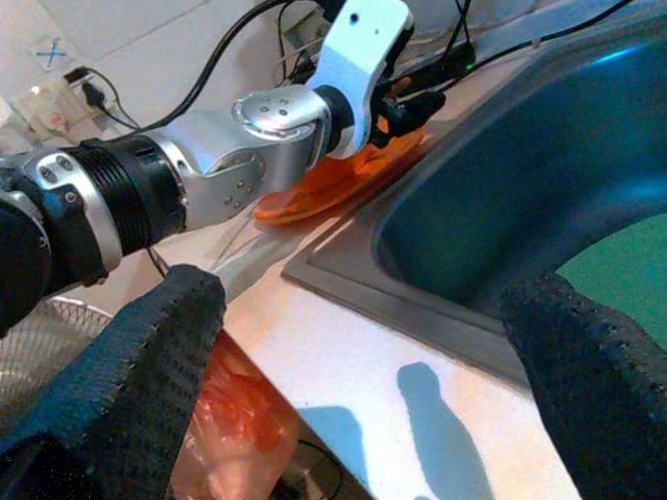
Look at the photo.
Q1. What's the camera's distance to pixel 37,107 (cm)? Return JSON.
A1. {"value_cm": 78}

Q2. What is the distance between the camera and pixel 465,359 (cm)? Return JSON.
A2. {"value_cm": 19}

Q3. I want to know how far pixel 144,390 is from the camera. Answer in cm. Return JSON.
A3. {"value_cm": 7}

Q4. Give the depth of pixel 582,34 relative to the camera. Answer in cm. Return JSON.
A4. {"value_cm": 48}

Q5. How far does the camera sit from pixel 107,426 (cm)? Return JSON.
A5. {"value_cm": 6}

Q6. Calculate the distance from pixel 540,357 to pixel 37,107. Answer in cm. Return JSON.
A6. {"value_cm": 95}

